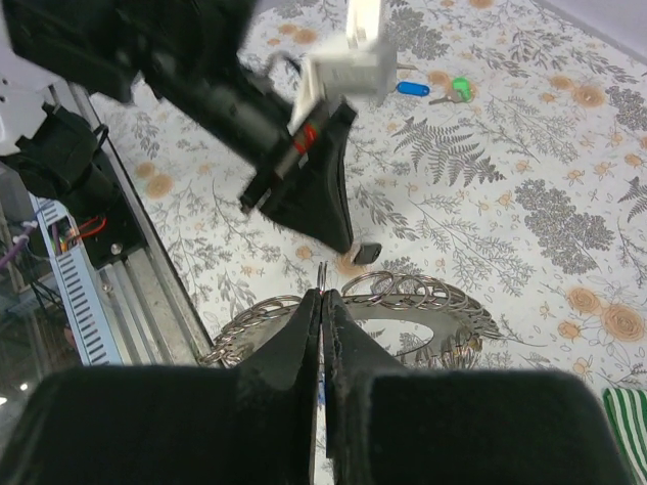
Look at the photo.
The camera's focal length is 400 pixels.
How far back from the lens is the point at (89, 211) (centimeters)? 50.8
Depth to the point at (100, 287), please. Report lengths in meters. 0.487
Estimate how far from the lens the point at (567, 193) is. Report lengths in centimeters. 48.0
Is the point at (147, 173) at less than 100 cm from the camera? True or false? true
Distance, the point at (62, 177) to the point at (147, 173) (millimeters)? 144
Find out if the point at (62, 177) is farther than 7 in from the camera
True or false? true
